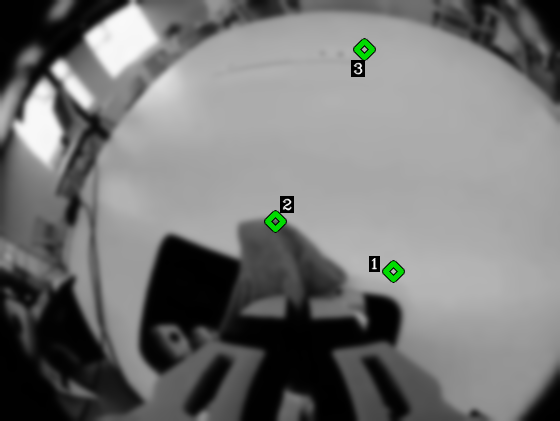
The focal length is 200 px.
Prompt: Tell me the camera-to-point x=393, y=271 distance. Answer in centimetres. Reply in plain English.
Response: That's 12.2 centimeters.

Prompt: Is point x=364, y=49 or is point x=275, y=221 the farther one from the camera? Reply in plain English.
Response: Point x=364, y=49 is more distant.

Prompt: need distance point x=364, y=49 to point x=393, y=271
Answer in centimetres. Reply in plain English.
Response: 40.2 centimeters

